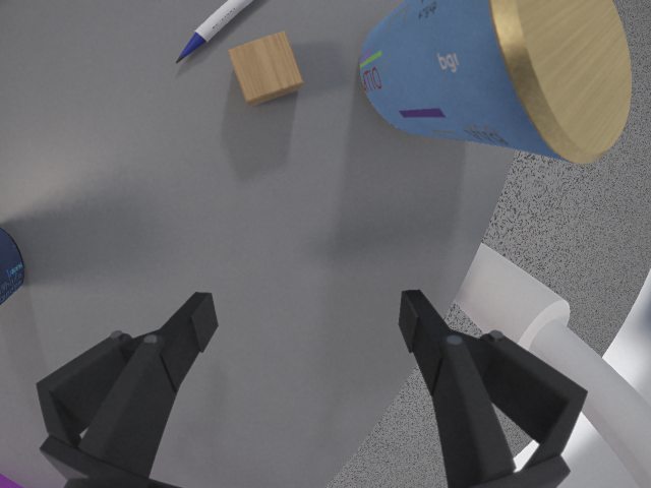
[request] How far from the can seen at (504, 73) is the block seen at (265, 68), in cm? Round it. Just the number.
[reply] 9
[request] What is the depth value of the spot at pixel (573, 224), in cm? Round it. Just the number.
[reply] 132
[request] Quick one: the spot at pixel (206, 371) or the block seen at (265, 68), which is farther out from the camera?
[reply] spot at pixel (206, 371)
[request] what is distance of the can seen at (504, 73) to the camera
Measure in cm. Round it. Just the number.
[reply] 5
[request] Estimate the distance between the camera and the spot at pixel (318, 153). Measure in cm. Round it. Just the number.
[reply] 15
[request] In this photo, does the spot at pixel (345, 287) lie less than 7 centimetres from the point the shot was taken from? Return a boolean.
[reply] False
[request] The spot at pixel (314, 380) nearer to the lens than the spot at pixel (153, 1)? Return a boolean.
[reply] False
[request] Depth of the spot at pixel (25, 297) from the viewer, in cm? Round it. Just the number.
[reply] 14
